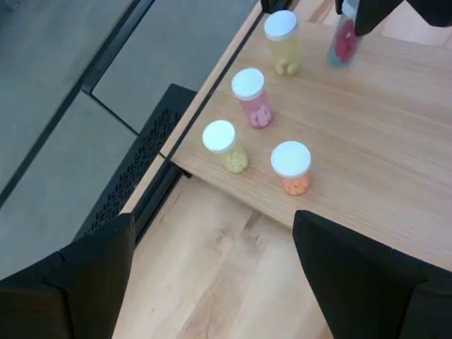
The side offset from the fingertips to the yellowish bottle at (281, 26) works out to 7 cm to the right.
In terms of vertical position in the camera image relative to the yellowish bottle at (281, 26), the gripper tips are further down.
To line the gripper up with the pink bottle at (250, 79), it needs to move 4 cm to the right.
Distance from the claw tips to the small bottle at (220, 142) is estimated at 13 cm.
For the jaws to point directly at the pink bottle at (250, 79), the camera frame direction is up.
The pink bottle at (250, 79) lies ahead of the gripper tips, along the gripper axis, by 16 cm.
